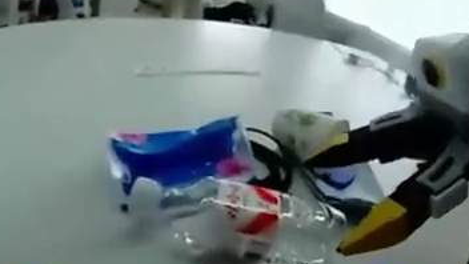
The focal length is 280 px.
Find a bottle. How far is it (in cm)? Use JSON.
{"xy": [216, 215], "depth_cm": 20.2}
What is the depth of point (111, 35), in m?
0.692
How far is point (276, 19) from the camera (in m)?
1.387
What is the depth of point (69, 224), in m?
0.220
